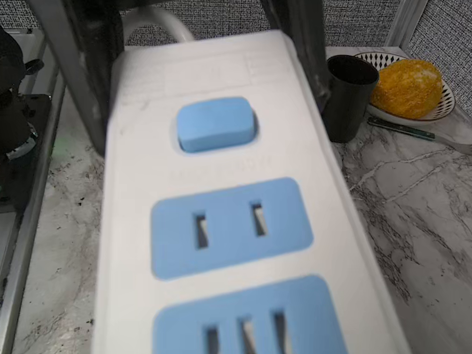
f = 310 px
- For my lab report, what is the width of the blue button at (x=217, y=123)?
- 1.4cm
- Depth reading at the power strip at (x=235, y=172)?
- 8.2cm
- How long is the blue button at (x=217, y=123) from one end to the other?
- 2.1cm
